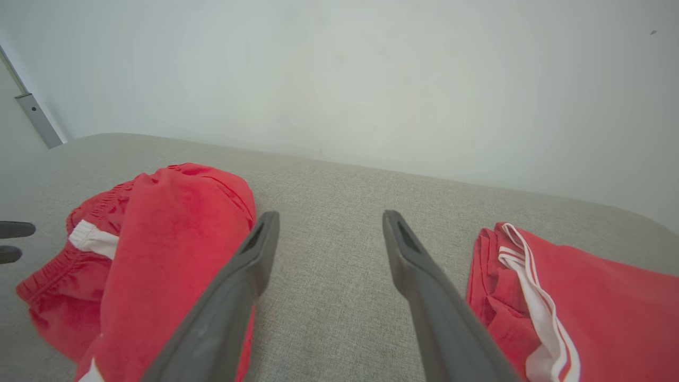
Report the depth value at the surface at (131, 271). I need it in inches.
Depth: 6.2 in.
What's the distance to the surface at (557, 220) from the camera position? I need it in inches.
11.8 in, roughly.
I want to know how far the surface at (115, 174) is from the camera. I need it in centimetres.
Around 35.9 cm.
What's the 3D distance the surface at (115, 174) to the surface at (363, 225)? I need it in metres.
roughly 0.355 m
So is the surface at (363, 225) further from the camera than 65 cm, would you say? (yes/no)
no
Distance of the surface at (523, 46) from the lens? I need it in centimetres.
I'd say 37.9 cm.
